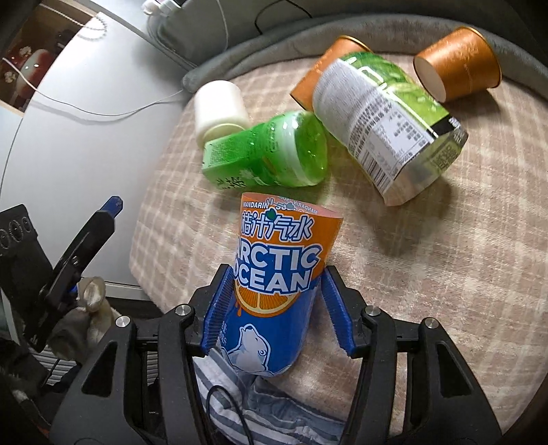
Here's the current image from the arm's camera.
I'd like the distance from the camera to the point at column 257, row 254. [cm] Looks like 9.9 cm.
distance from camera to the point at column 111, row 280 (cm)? I'd estimate 41.4 cm.
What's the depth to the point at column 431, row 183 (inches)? The depth is 5.4 in.
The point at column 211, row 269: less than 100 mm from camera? No.
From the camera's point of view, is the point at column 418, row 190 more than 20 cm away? No.
